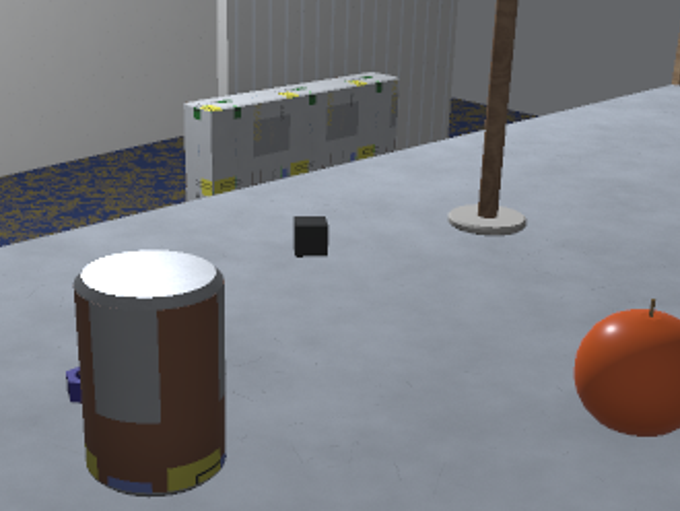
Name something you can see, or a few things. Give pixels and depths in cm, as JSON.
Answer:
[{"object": "can", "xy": [151, 371], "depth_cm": 52.2}, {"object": "block", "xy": [310, 237], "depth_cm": 89.0}]

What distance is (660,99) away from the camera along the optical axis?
155.1 cm

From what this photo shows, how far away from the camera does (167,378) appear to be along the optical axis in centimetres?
52.5

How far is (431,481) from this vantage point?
573mm

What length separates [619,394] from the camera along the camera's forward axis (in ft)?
1.96
